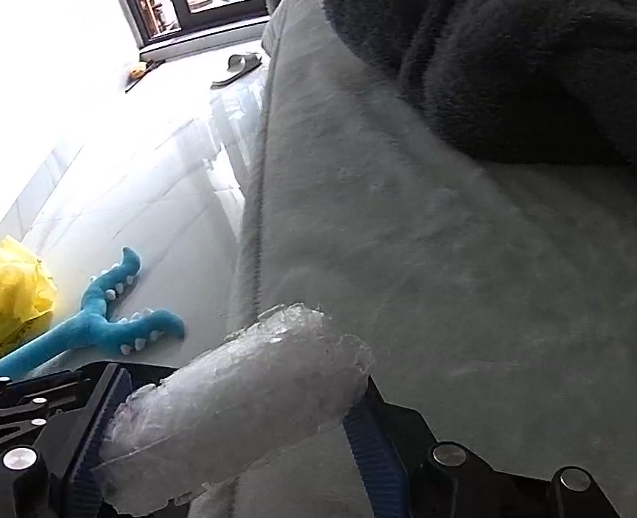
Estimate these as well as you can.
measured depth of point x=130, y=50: 1899 mm
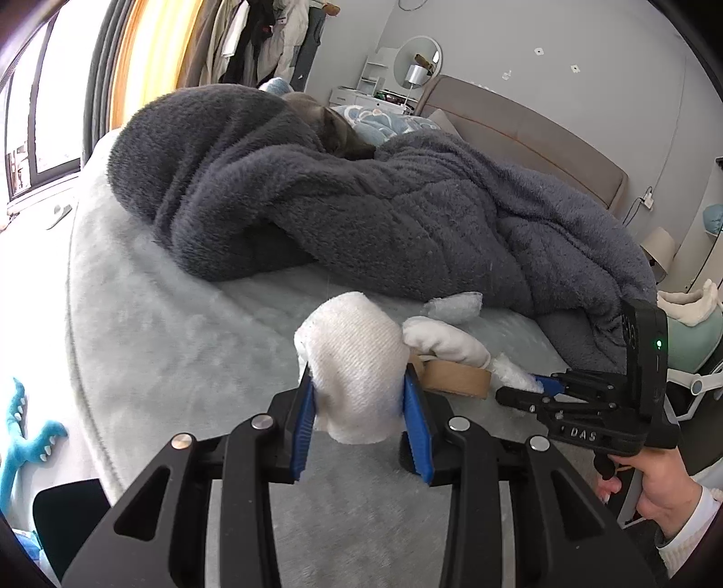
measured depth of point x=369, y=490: 135 mm
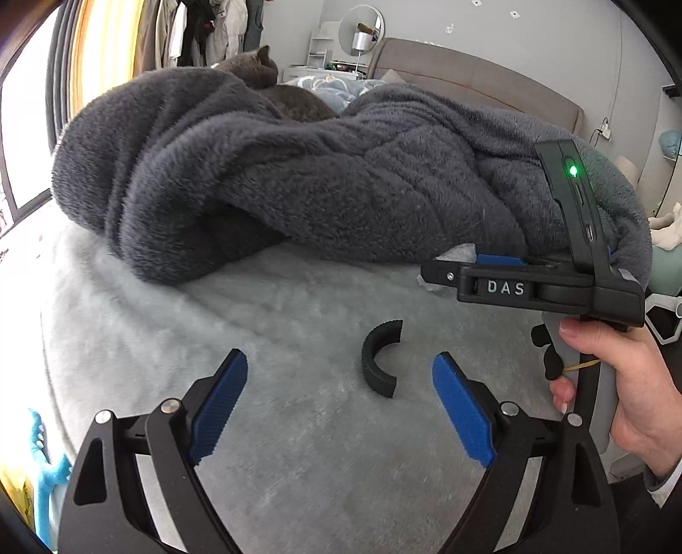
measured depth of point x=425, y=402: 145 mm
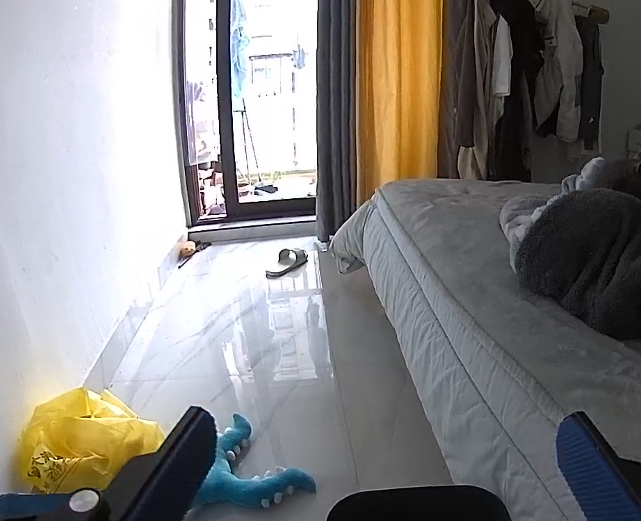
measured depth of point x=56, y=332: 930 mm
